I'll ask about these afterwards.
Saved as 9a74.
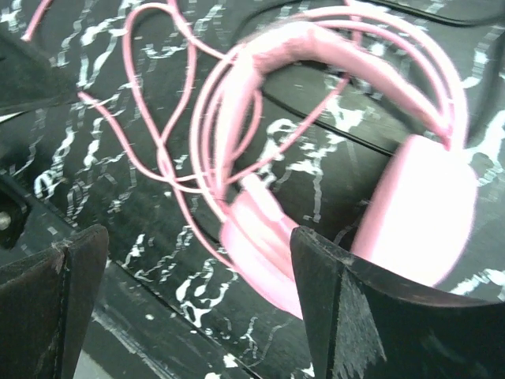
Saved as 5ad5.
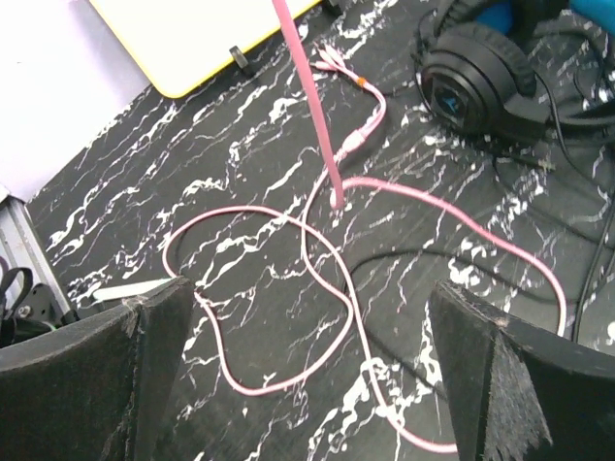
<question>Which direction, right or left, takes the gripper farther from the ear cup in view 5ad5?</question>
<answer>left</answer>
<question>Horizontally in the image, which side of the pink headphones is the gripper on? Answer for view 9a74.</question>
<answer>left</answer>
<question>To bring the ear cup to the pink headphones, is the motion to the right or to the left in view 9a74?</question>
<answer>right</answer>
